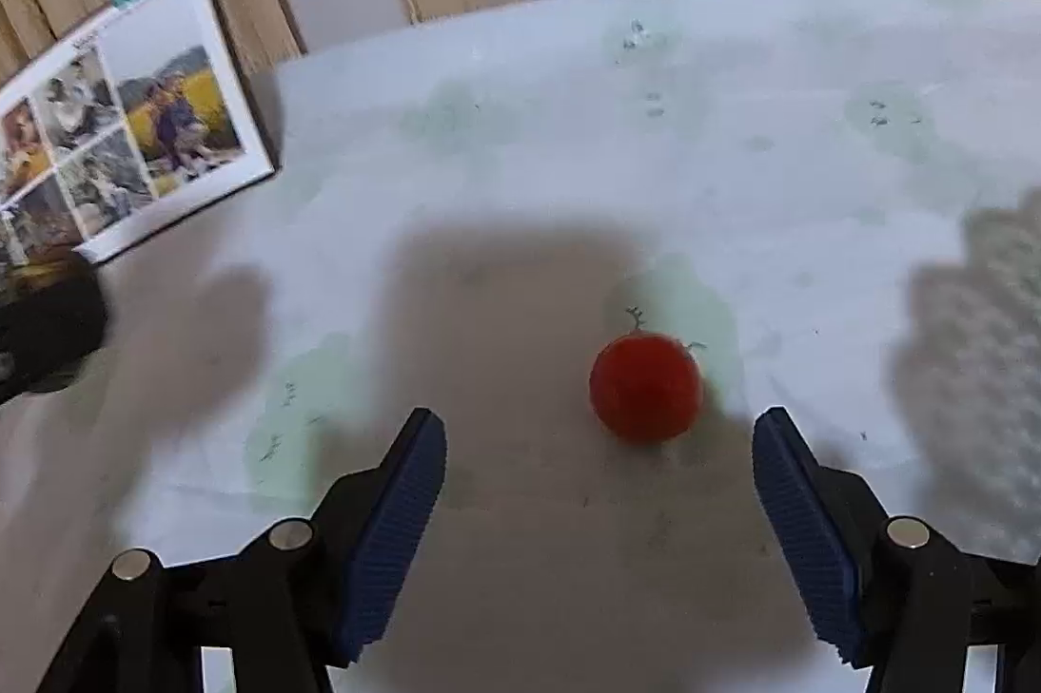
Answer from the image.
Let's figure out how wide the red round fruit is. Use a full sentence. In reality, the red round fruit is 29 millimetres wide.
